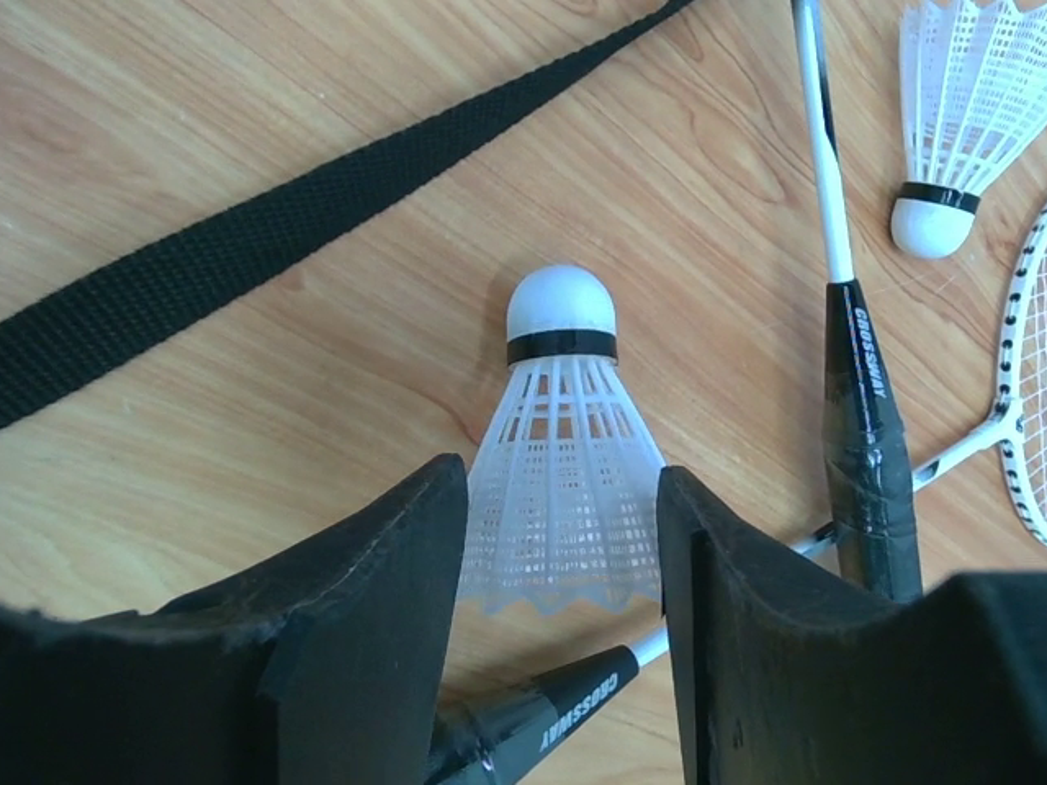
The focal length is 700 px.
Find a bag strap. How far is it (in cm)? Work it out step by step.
Position in the image: (228, 262)
Opposite edges: (270, 190), (307, 257)
Size in pixels = sqrt((307 - 270)**2 + (257 - 190)**2) = 77 px
Physical size ~ 1.5 cm
Depth = focal length * physical size / size in pixels = 700 * 1.5 / 77 = 13.6 cm
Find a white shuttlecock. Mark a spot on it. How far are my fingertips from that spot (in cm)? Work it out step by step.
Where the fingertips would meet: pixel (558, 473), depth ~ 14.9 cm
White shuttlecock: pixel (563, 475), depth ~ 14.8 cm
Ahead = object depth - fingertip depth = 14.8 - 14.9 = -0.1 cm
Right of the fingertips ~ 0.1 cm
Down from the fingertips ~ 0.0 cm
Total distance = sqrt(ahead**2 + right**2 + down**2) = sqrt((-0.1)**2 + 0.1**2 + 0.0**2) = 0.1 cm
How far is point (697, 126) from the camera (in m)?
0.206
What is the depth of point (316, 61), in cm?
14.9
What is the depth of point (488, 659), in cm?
18.2
